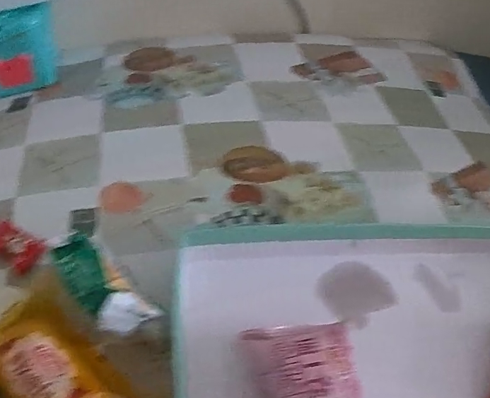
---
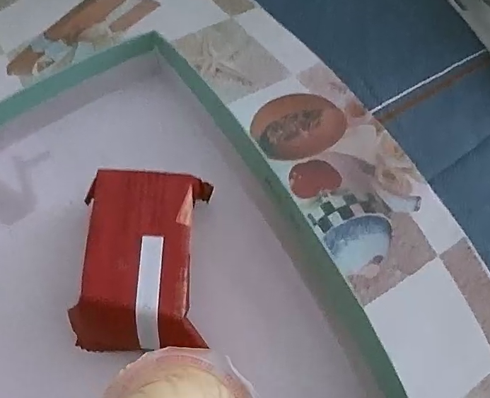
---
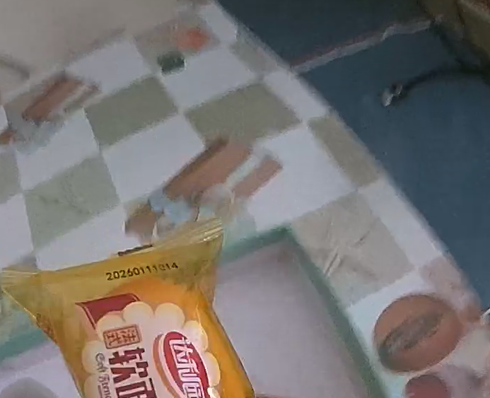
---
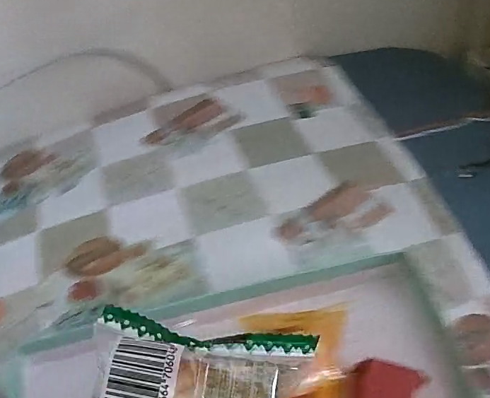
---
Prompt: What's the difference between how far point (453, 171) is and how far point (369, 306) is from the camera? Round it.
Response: 10 cm

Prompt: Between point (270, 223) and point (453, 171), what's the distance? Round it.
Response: 19 cm

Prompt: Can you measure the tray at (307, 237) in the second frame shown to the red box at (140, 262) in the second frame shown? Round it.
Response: 7 cm

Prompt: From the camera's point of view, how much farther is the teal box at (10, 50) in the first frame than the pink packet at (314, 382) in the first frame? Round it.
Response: 14 cm

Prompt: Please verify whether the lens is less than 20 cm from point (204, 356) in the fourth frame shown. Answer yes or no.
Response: yes

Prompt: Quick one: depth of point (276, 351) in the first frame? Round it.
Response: 20 cm

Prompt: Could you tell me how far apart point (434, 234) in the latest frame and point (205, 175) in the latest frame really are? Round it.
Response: 21 cm

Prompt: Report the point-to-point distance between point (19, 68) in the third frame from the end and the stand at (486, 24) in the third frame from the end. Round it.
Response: 33 cm

